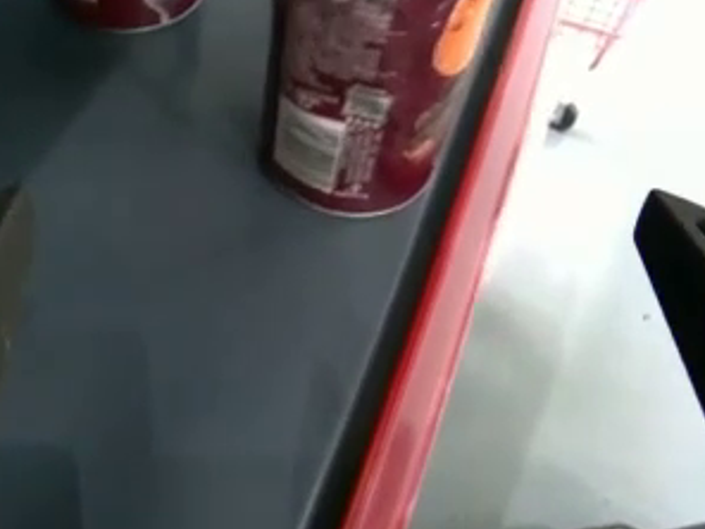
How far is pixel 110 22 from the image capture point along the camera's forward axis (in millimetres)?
305

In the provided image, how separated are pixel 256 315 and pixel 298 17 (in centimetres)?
9.4

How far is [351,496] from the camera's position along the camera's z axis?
0.23m

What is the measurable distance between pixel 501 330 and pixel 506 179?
1.02m

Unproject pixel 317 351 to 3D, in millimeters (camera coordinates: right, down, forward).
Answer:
(-12, 28, 248)

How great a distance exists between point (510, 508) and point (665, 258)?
1069 mm

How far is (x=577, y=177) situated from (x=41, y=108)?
138.6 cm

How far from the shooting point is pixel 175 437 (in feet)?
0.75

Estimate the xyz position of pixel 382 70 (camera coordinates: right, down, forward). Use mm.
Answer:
(8, -55, 224)

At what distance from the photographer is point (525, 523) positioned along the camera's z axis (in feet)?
3.64

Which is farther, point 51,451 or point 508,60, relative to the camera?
point 508,60

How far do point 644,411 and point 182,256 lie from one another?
3.647 ft

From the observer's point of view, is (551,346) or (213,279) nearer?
(213,279)

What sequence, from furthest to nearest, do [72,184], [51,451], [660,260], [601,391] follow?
[601,391] > [72,184] > [51,451] > [660,260]

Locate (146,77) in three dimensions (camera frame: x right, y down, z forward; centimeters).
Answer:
(-8.2, -7.4, 30.2)

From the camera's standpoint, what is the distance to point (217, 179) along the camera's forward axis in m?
0.28

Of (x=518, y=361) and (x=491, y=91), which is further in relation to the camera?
(x=518, y=361)

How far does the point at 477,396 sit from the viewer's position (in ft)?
4.04

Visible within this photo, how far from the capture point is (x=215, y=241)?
0.873 ft

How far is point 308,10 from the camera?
215 mm

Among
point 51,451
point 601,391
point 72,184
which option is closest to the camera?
point 51,451

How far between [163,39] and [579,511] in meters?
1.00

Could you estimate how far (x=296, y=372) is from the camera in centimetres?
24.4
